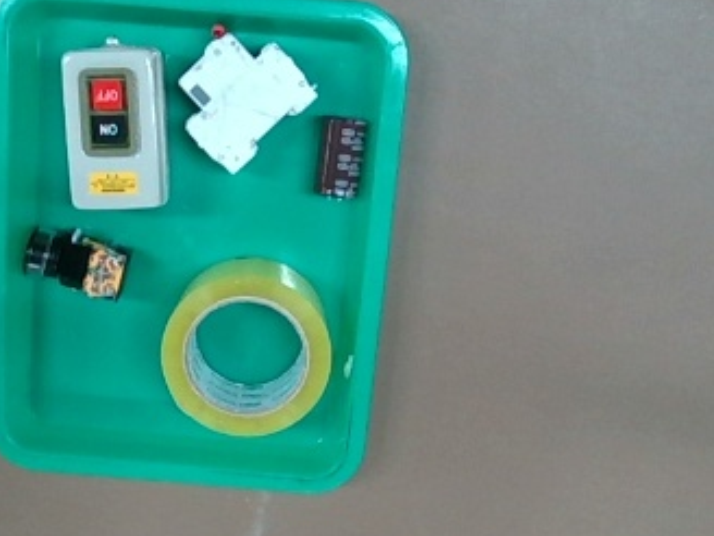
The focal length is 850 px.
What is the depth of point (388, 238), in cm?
55.1
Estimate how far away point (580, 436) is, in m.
0.610
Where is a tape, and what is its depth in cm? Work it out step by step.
Position in the image: (236, 408)
Opposite edges: (247, 260), (247, 434)
Size in the image = 434 − 260 = 174 px
Physical size ≈ 11.6 cm
Distance from the camera = focal length × physical size / size in the image = 850 × 11.6 / 174 = 56.7 cm
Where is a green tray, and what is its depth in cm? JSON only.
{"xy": [75, 397], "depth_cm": 61.0}
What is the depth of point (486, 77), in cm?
55.3
